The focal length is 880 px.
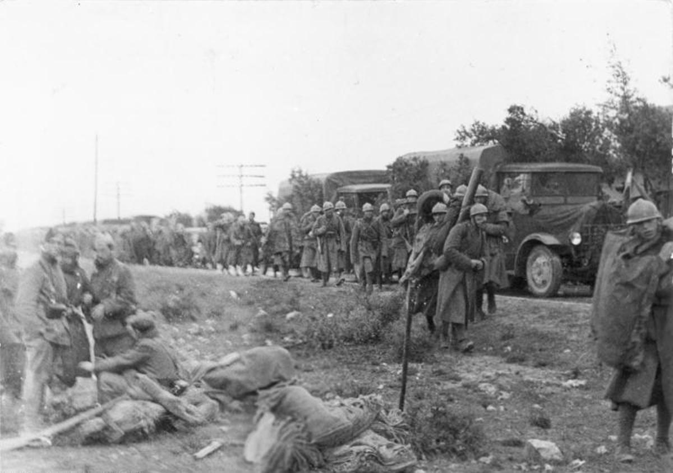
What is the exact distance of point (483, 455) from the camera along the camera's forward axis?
5.94 meters

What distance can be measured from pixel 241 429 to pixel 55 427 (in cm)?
200

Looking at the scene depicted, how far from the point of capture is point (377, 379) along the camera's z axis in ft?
25.0

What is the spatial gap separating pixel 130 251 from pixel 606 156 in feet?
28.3

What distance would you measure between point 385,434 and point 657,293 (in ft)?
6.46

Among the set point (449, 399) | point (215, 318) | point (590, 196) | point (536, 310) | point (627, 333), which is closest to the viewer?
point (627, 333)

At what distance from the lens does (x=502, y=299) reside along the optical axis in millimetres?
11703

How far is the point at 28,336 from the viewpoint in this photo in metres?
6.76

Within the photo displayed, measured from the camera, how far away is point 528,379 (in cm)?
802

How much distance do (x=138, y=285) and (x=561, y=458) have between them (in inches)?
174

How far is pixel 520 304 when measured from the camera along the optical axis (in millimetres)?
11125

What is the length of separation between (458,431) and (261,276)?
8.00m

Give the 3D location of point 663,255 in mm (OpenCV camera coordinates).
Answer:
(2106, 123, 5676)

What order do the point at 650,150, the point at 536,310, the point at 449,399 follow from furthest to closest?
the point at 650,150
the point at 536,310
the point at 449,399

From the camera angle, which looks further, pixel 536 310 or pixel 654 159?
pixel 654 159

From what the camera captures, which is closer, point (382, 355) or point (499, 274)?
point (382, 355)

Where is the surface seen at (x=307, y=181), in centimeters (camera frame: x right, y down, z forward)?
(-39, -74, 1180)

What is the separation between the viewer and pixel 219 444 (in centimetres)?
587

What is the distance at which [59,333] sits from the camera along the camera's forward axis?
6.86 metres

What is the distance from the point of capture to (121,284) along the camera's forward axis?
693 cm

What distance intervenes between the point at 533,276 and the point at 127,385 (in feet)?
24.5

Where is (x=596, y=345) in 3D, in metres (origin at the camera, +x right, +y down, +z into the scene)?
(1.70, 0.71, 5.77)

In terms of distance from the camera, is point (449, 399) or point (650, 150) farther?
point (650, 150)
